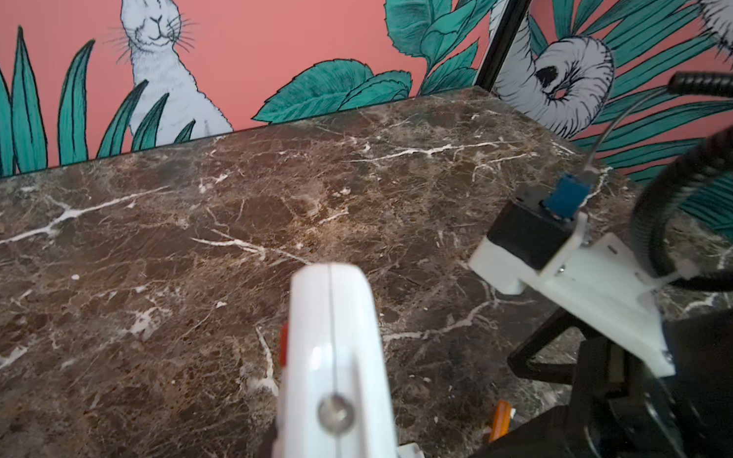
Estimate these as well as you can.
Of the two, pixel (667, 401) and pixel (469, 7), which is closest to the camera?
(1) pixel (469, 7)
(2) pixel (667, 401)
2
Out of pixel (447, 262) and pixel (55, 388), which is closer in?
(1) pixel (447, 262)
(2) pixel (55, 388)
2
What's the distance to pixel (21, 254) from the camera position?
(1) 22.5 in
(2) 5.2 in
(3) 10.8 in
3
